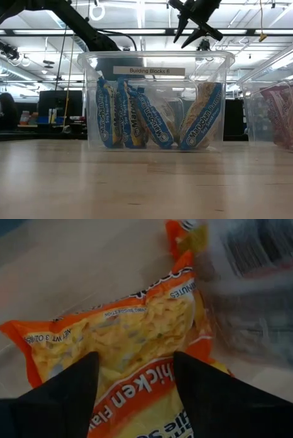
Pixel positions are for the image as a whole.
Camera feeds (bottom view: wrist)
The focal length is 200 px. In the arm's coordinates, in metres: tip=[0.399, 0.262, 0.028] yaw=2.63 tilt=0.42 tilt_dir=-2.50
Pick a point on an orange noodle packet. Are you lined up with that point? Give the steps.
Orange noodle packet: at (131, 347)
Going straight down, the gripper lands at: (138, 362)
Gap right in the image ≈ -0.006 m
Gap up in the image ≈ 0.008 m
Image right, in the arm's axes = (cos(yaw), sin(yaw)) = (cos(2.63), sin(2.63)) = (-0.872, 0.490)
Image up, in the arm's axes = (-sin(yaw), cos(yaw)) = (-0.490, -0.872)
Move = gap right × image right + gap up × image up = -0.006 × (-0.872, 0.490) + 0.008 × (-0.490, -0.872) = (0.001, -0.010) m
New position = tip + move = (0.399, 0.262) + (0.001, -0.010) = (0.400, 0.252) m
Length of the move = √(0.001² + (-0.010)²) = 0.010 m
Lined up (within 0.02 m)? 0.010 < 0.02, so yes
